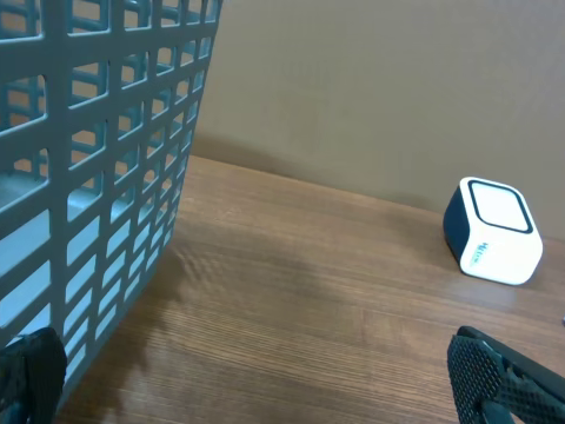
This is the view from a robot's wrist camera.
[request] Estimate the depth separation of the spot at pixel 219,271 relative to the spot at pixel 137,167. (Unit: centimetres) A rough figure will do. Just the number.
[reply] 19
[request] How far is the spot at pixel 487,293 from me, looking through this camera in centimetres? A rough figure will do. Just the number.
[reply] 46
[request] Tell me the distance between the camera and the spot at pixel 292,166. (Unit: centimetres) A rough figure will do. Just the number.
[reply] 62
